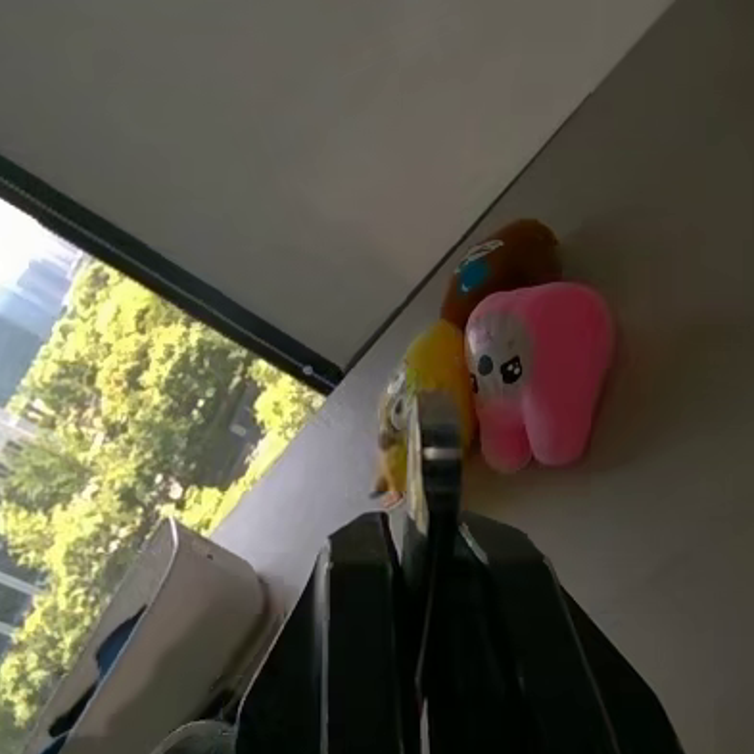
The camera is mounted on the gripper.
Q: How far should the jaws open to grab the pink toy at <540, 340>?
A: 2.7 in
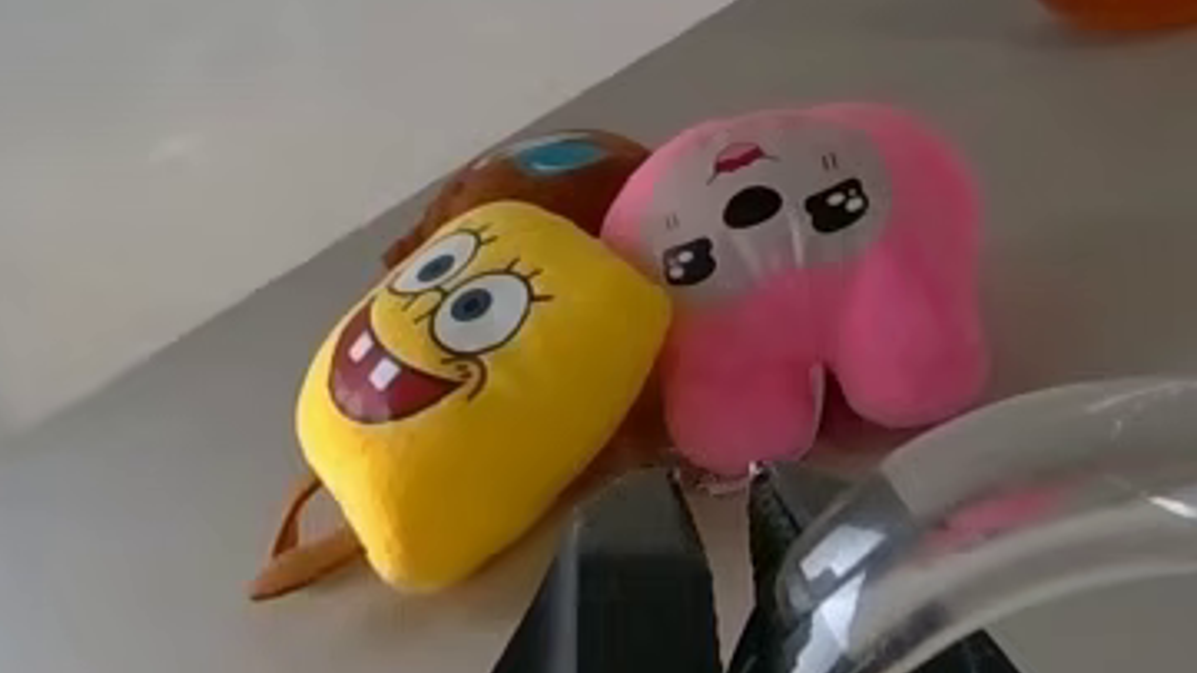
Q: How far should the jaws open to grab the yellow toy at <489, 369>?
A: 2.6 in
